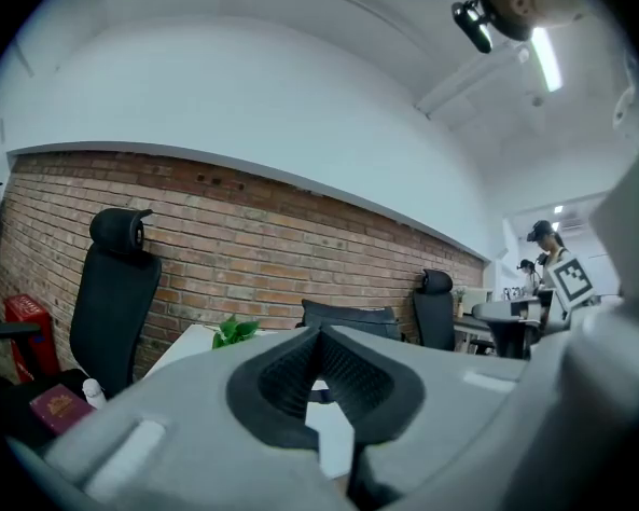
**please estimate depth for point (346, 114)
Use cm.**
74.0 cm

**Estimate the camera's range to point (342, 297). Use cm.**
82.3 cm

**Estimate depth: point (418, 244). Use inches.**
43.5 in

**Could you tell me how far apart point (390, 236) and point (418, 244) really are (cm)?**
31.1 cm

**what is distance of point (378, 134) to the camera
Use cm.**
83.2 cm

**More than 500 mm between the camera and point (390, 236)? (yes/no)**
Yes

